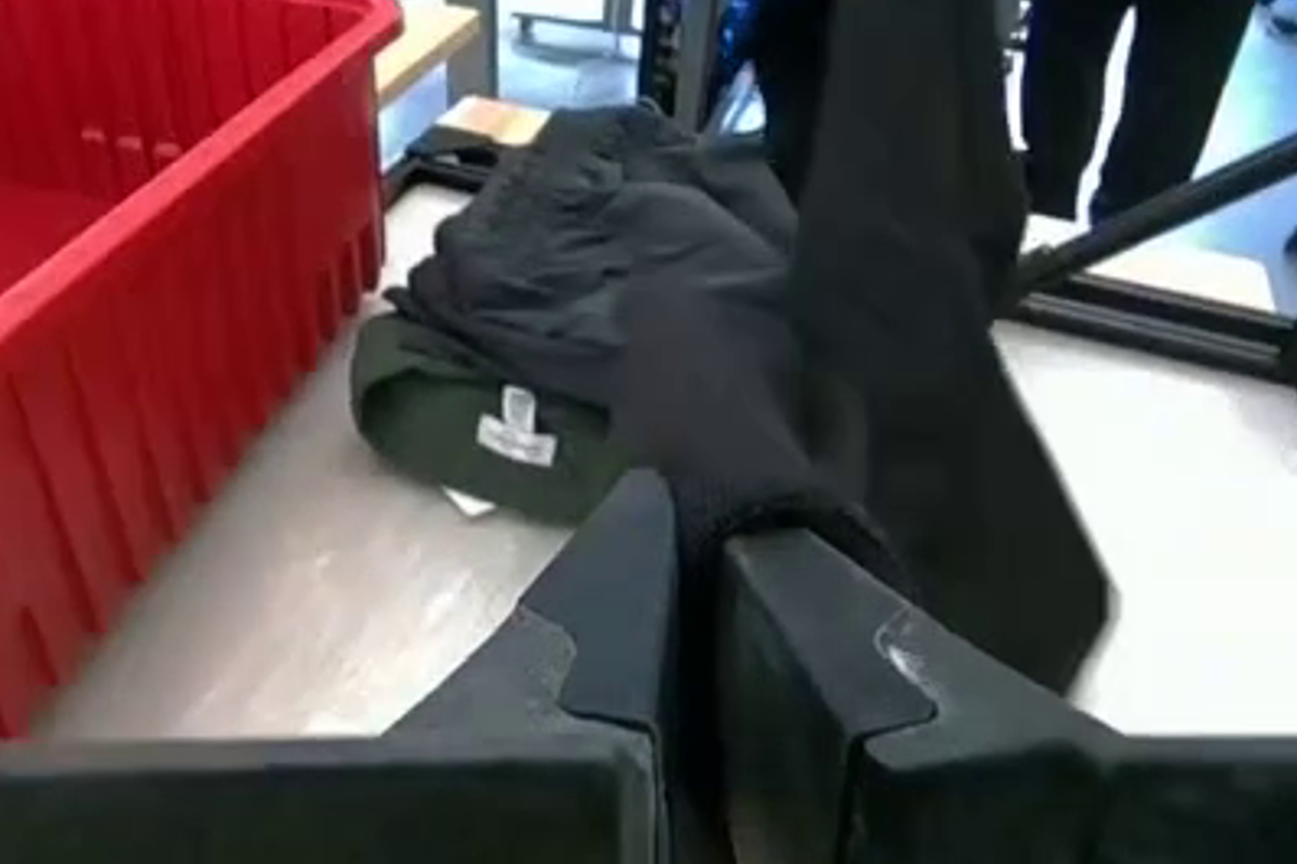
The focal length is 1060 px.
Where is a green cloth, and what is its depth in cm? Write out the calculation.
Pixel: (545, 467)
Edge pixels: (449, 487), (501, 381)
Span in the image = √((501 − 449)² + (487 − 381)²) = 118 px
Physical span ≈ 7.3 cm
Depth = focal length × physical span / span in the image = 1060 × 7.3 / 118 = 65.6 cm
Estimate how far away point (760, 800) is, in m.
0.078
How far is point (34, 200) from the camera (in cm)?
85.0
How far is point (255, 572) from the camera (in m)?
0.590
